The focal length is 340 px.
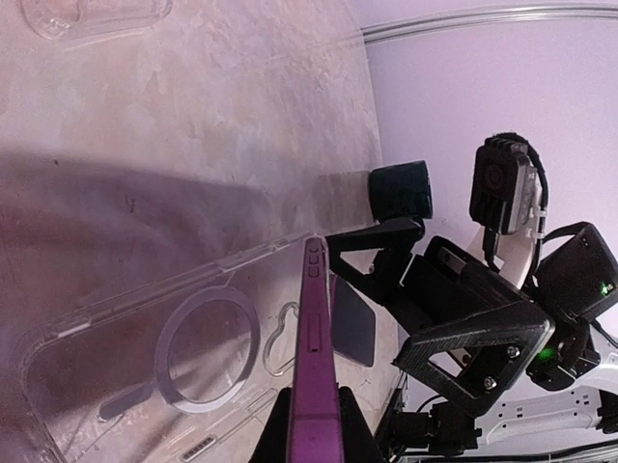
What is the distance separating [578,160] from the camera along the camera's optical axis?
1.733ft

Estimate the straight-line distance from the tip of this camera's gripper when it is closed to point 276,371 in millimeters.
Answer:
122

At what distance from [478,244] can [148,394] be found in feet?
0.705

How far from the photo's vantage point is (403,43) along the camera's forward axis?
672mm

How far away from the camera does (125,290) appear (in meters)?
0.115

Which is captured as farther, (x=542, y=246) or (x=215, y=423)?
(x=542, y=246)

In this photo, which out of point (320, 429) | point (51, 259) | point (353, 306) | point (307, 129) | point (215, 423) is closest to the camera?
point (320, 429)

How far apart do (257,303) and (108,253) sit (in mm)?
102

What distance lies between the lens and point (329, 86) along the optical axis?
37.3 centimetres

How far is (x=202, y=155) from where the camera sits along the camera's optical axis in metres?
0.164

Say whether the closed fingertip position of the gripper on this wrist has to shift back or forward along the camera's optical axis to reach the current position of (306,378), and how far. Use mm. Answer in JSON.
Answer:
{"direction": "back", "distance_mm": 19}

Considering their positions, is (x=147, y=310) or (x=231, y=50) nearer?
(x=147, y=310)

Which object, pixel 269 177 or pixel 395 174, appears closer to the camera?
pixel 269 177

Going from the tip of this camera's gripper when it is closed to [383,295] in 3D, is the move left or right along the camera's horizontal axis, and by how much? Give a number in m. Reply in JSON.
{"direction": "right", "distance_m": 0.053}

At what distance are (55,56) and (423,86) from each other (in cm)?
70.6

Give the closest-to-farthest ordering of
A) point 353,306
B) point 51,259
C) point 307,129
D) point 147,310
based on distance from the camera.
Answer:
point 51,259
point 147,310
point 307,129
point 353,306

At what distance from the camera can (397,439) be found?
1.465 ft

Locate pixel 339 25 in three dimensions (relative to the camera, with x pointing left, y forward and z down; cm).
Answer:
(-4.5, 46.2, -32.0)

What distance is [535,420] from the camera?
36.5cm

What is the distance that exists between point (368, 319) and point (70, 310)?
0.343 meters

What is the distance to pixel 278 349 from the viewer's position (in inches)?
8.36

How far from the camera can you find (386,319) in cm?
52.5

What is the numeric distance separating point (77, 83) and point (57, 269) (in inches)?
2.66

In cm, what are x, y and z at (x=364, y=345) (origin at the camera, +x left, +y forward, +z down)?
(-6.2, 37.1, 12.9)

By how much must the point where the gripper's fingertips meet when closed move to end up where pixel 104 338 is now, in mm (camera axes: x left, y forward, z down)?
(75, 9, -13)

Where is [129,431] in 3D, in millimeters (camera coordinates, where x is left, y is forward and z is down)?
(69, 103, 77)

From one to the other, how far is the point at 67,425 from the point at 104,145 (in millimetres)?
102
